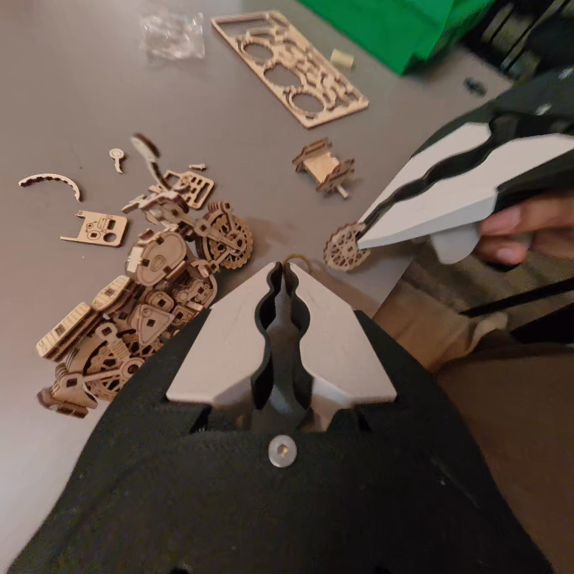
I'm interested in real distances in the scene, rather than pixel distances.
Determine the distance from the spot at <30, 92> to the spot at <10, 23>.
8.4 centimetres
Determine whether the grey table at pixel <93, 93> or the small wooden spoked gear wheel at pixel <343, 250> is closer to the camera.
the small wooden spoked gear wheel
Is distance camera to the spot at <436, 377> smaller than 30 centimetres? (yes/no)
yes
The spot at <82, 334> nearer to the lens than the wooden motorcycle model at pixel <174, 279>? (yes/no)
yes
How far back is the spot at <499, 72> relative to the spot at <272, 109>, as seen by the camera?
175.2 centimetres
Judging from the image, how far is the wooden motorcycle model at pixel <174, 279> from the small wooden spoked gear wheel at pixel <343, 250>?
9.5 centimetres
